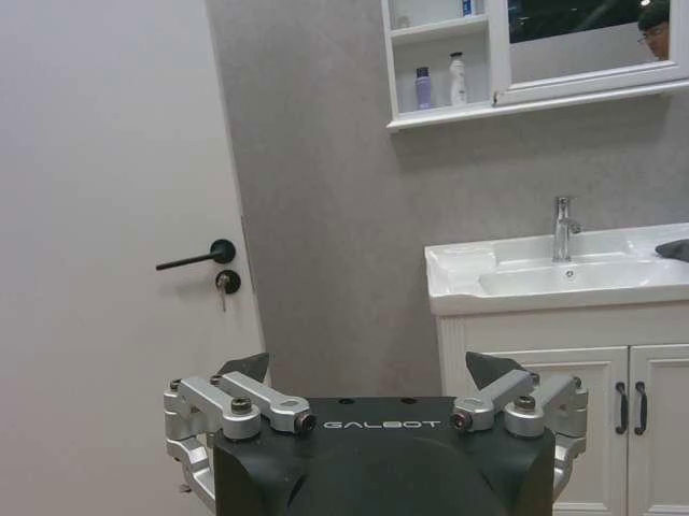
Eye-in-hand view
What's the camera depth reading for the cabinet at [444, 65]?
1.22 m

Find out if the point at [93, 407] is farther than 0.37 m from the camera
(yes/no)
yes

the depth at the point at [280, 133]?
1.29 m

